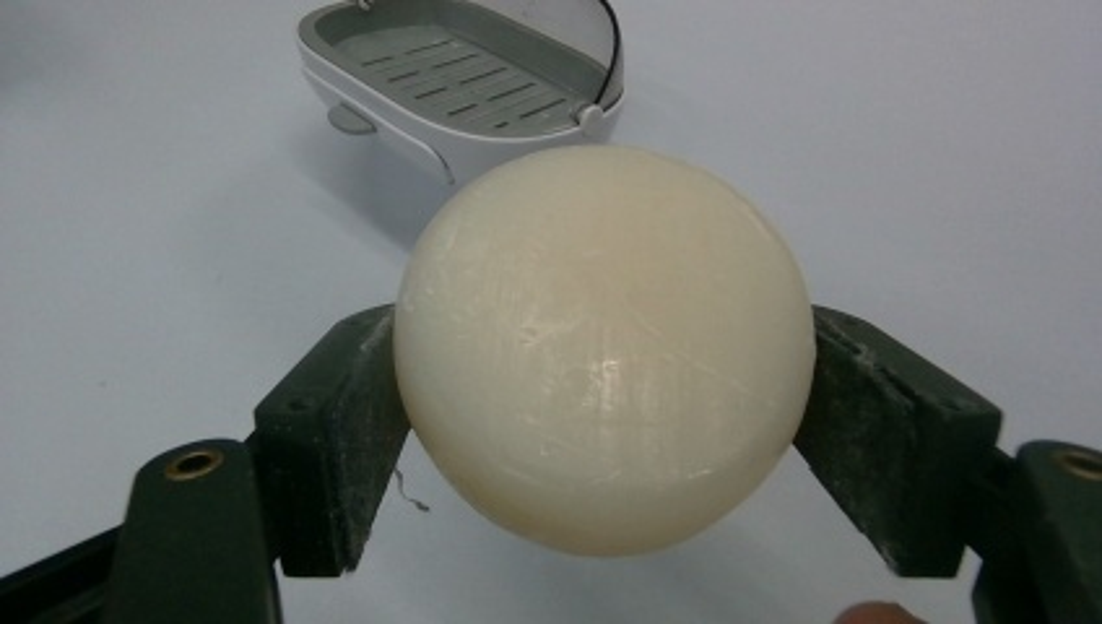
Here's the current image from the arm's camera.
1. Give me the width of the ball, please. Use centimetres. Reply in plain English.
It's about 6.1cm across.
